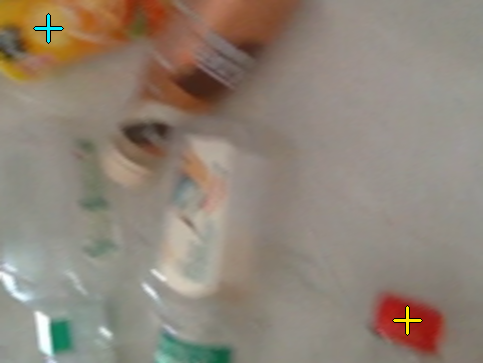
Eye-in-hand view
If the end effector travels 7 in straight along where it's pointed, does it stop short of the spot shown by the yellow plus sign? No.
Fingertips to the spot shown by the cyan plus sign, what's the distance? Approximately 11.2 in.
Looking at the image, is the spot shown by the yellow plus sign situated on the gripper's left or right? Right.
